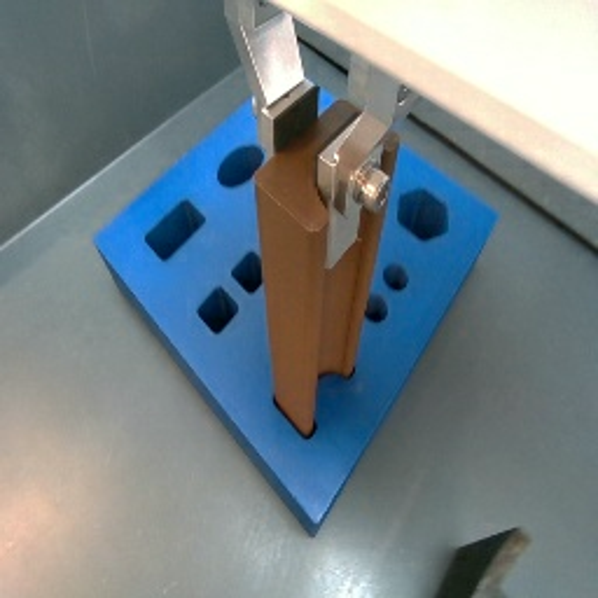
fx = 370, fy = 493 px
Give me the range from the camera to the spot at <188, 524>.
Approx. 0.243m.

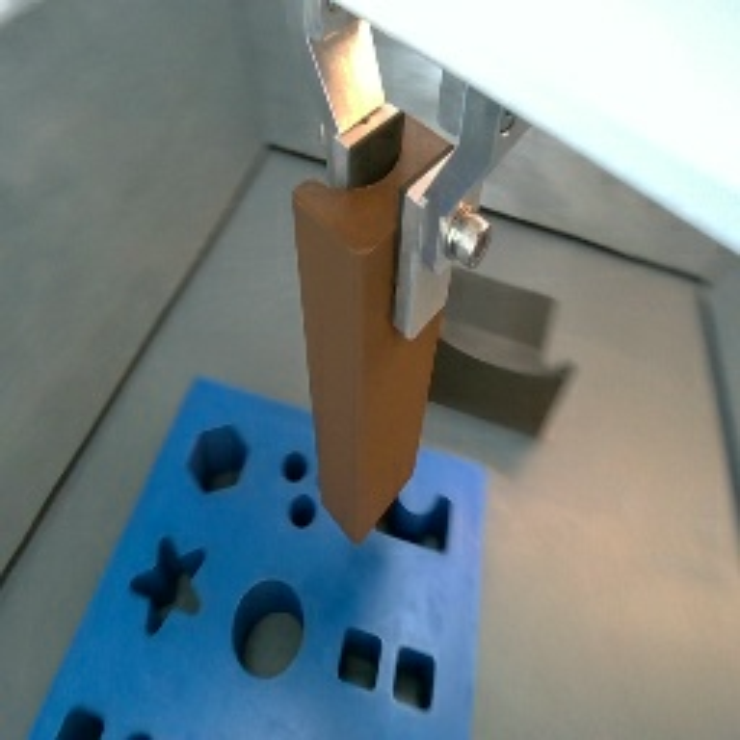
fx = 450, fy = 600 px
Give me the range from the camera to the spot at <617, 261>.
Approx. 0.527m.

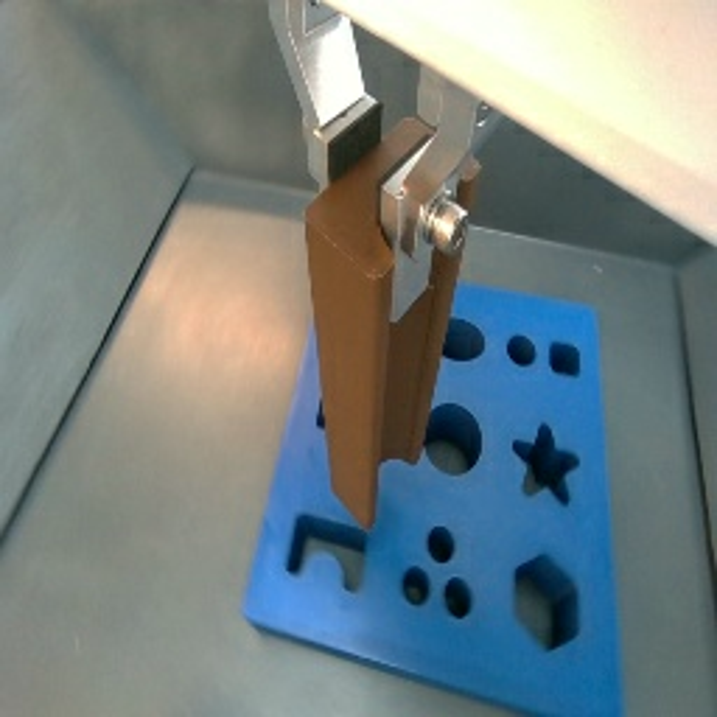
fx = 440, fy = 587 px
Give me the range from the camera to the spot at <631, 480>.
Approx. 0.346m.

